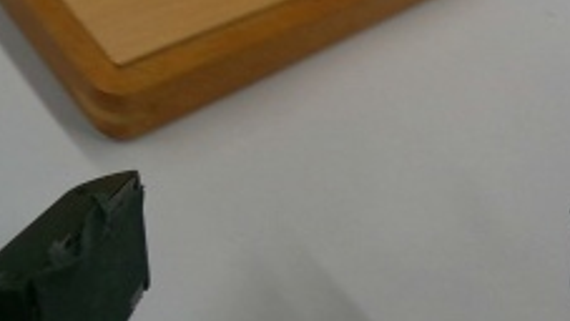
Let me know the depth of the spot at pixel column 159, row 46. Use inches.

5.9 inches.

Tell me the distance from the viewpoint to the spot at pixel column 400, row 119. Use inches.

7.1 inches.

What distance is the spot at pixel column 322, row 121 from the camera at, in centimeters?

17.3 centimeters.

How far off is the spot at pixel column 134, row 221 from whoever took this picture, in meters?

0.089 meters.

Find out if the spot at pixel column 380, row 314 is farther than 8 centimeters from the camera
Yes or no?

Yes.

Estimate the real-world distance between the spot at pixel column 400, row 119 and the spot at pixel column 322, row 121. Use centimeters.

2.7 centimeters.

